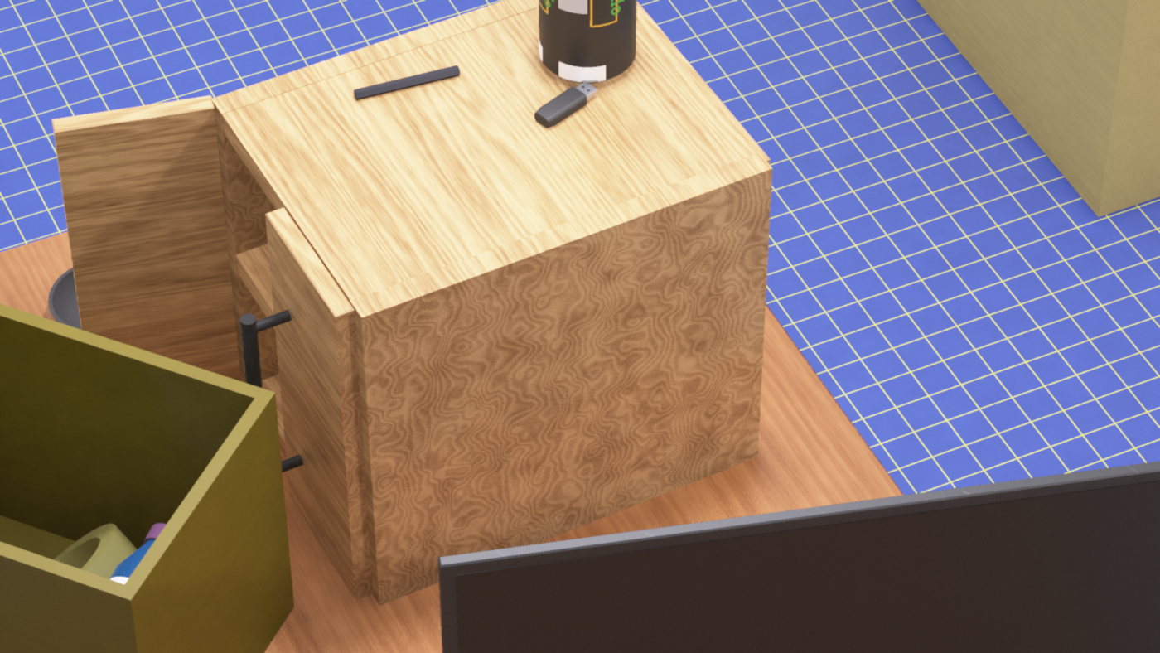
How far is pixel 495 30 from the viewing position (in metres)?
2.530

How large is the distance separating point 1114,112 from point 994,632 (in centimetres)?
190.9

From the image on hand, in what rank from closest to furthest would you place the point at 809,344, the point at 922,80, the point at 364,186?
the point at 364,186 → the point at 809,344 → the point at 922,80

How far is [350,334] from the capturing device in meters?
2.342

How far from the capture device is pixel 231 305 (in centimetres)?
260.7

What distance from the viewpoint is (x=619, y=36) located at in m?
2.461

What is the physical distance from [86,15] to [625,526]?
1.949 meters

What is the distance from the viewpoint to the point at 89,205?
8.227ft

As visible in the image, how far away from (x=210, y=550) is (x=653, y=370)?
35.7 centimetres

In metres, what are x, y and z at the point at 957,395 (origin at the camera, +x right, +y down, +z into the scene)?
(0.414, 0.076, 3.882)

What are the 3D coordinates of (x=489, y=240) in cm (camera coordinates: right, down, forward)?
(-6.1, -5.8, 237.5)

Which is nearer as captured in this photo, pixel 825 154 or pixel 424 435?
pixel 424 435

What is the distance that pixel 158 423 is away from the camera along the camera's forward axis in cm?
243.0

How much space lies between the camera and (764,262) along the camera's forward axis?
2486 mm

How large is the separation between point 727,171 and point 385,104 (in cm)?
24.7

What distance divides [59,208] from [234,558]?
177.1cm

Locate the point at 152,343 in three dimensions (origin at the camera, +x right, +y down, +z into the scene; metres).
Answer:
(-0.316, 0.013, 2.616)

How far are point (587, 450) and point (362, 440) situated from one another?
189 mm

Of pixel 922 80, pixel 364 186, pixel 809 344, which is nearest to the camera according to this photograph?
pixel 364 186

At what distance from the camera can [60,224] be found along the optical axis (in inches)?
160.51

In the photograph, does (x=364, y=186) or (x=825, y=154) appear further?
(x=825, y=154)

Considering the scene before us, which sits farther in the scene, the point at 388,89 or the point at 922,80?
the point at 922,80

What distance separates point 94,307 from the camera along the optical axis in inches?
101.44
